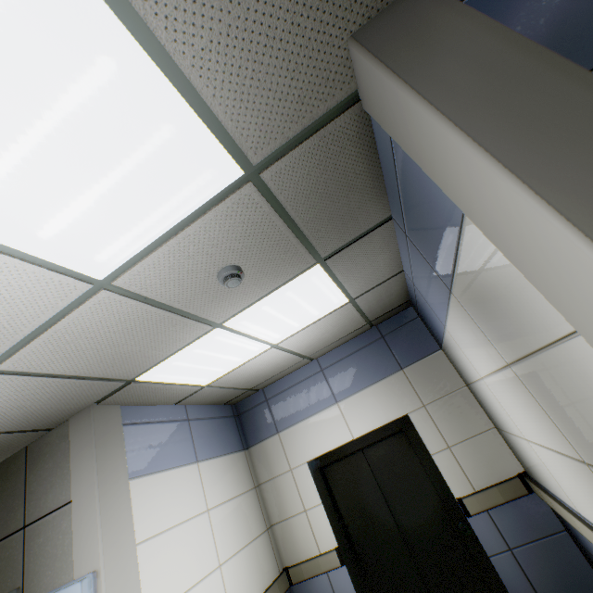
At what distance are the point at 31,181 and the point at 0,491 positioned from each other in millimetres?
3534

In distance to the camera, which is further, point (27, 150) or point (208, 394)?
point (208, 394)

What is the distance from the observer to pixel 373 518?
11.9 ft

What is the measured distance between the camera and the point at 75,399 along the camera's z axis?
8.30 feet

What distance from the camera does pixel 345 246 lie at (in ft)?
7.38

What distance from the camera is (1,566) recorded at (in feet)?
8.50

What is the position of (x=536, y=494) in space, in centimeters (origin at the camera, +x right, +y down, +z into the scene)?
(247, 204, 306)

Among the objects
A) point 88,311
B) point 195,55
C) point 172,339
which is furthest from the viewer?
point 172,339

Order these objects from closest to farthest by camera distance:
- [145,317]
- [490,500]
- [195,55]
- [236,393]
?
[195,55]
[145,317]
[490,500]
[236,393]

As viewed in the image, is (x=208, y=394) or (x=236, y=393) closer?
(x=208, y=394)

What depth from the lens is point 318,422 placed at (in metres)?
4.14

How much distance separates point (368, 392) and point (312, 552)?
6.77ft

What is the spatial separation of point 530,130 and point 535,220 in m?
0.23

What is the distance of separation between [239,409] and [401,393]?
2.47 metres

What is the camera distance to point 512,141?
727mm

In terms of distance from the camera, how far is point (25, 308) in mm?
1519

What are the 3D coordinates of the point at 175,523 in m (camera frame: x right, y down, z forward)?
(-1.16, 2.18, 2.85)

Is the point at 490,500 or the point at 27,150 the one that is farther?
the point at 490,500

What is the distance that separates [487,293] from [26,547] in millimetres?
4024

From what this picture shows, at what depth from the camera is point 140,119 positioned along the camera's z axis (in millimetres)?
1040

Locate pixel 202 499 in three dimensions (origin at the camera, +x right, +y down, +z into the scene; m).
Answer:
(-1.03, 2.23, 3.26)

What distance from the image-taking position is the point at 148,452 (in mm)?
3002

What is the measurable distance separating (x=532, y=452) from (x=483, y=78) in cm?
268
